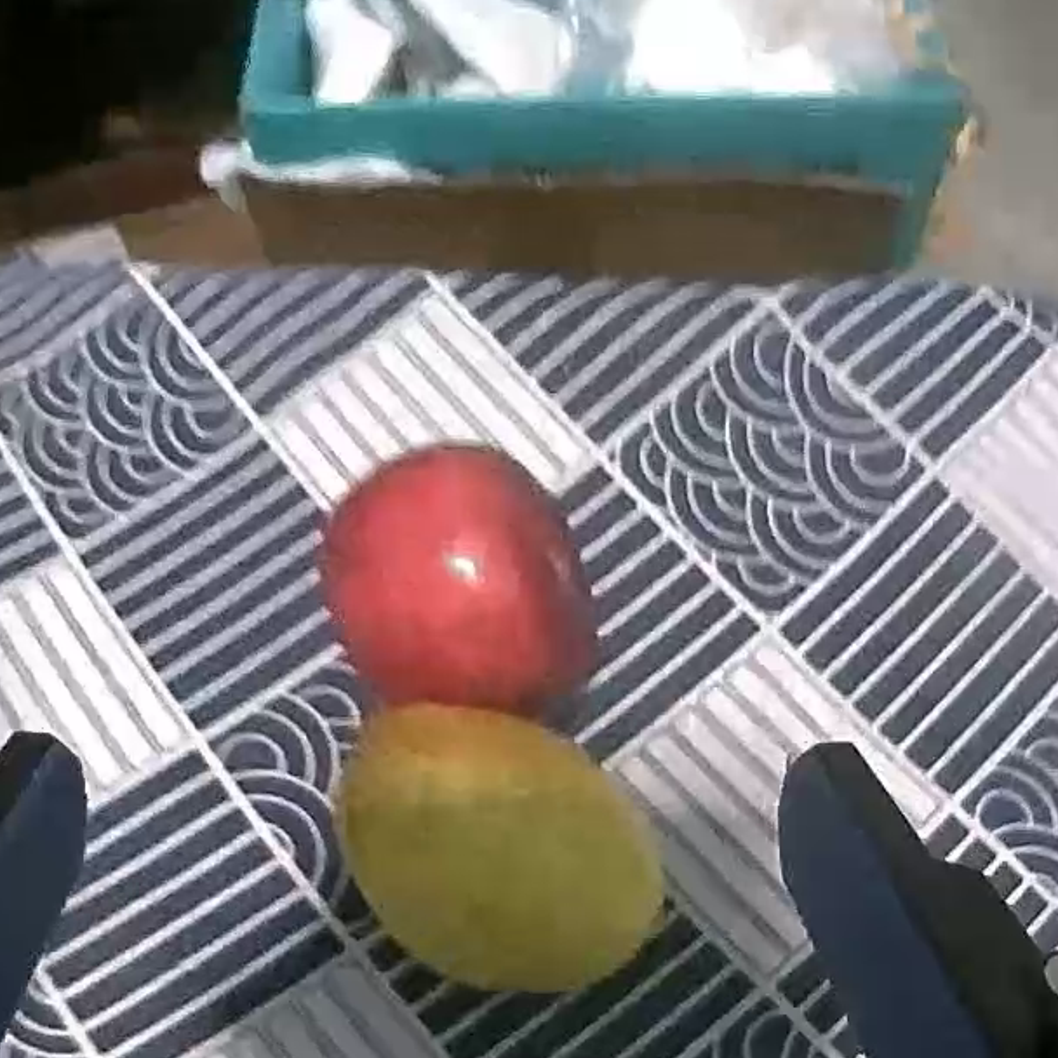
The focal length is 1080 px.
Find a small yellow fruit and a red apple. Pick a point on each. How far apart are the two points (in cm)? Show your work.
Small yellow fruit: pixel (496, 855), depth ≈ 21.5 cm
Red apple: pixel (449, 564), depth ≈ 25.1 cm
Difference in the image plane ≈ 5.9 cm
Depth difference = 25.1 - 21.5 = 3.6 cm
Total distance = sqrt(difference in the image plane^2 + depth difference^2) = sqrt(5.9^2 + 3.6^2) = 6.9 cm
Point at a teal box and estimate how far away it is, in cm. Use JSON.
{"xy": [893, 140], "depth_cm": 45.8}
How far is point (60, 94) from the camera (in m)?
0.783
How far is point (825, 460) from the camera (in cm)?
30.9
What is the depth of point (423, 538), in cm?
25.3
